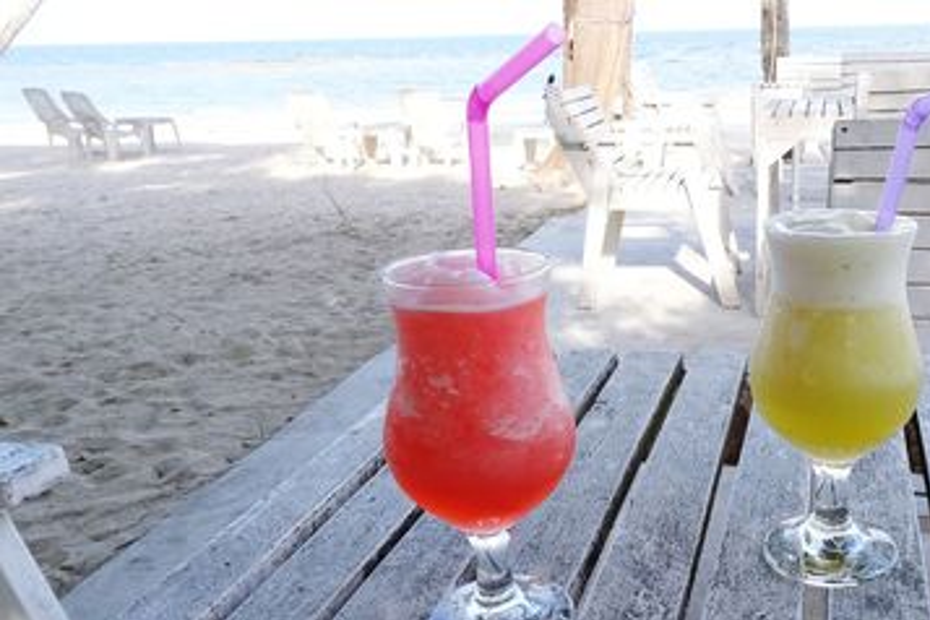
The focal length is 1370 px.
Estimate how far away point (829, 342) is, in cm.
68.3
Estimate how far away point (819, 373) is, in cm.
68.3
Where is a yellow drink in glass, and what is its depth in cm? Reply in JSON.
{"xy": [834, 379], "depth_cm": 68.1}
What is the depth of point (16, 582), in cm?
99.7
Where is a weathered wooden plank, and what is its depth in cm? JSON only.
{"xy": [647, 566], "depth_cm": 68.9}
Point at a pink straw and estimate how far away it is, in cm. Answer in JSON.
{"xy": [483, 139], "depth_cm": 61.8}
